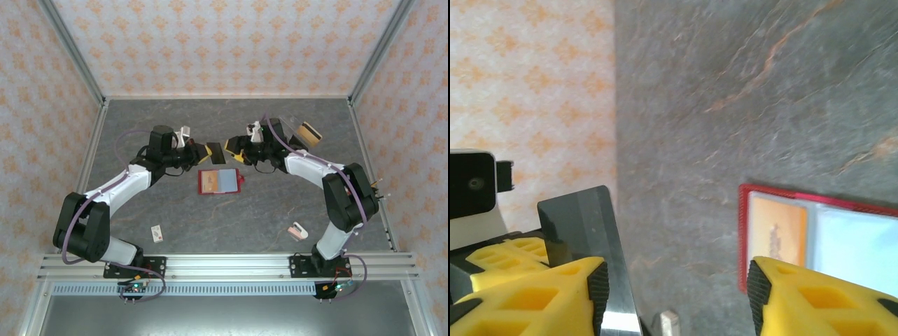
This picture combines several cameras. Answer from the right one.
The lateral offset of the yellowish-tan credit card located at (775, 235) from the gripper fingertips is 7.9 cm to the right.
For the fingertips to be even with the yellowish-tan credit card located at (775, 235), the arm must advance 10.4 cm.
